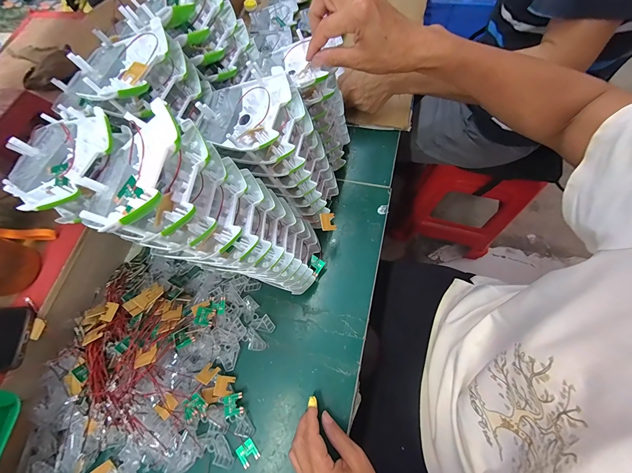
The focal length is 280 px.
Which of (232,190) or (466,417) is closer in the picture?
(232,190)

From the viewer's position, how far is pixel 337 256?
1.491 feet

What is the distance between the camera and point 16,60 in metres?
0.570

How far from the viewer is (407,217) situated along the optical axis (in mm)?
1158

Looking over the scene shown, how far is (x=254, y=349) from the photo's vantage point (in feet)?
1.349

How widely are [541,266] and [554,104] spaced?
42.16 inches

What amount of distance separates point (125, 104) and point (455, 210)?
1.240 metres

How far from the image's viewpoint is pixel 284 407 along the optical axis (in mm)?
384

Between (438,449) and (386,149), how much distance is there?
0.502 meters

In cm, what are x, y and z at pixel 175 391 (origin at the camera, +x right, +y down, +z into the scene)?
(-18.5, 20.3, 36.4)

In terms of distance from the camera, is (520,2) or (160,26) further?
(520,2)

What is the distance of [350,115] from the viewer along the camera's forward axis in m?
0.534

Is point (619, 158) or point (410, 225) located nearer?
point (619, 158)

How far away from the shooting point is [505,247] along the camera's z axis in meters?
1.143

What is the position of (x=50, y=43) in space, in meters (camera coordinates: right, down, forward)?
(-0.552, -0.402, 0.577)

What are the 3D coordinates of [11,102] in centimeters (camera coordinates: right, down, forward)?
(-46.5, -20.5, 42.3)

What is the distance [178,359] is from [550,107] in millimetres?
567

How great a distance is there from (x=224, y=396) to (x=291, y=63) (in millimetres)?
459

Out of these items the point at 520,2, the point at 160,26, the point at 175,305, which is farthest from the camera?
the point at 520,2

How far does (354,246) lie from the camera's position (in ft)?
1.497

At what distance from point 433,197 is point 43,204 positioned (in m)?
0.942

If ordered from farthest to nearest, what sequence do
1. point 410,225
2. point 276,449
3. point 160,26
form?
point 410,225, point 276,449, point 160,26

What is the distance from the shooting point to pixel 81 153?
0.257 meters
